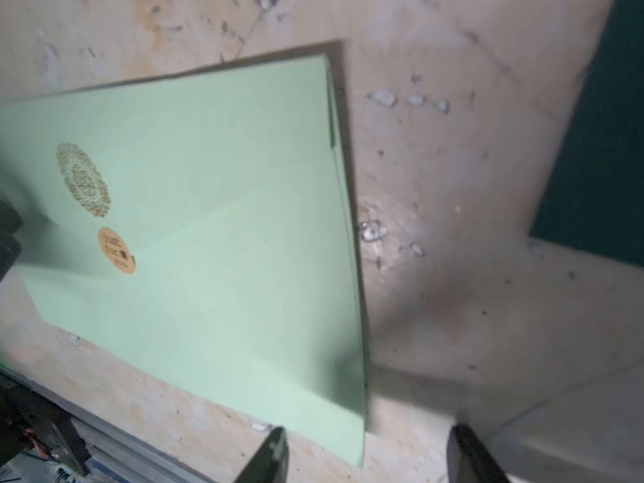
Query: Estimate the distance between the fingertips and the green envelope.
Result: 6.8 centimeters
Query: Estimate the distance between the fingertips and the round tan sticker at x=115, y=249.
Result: 11.8 centimeters
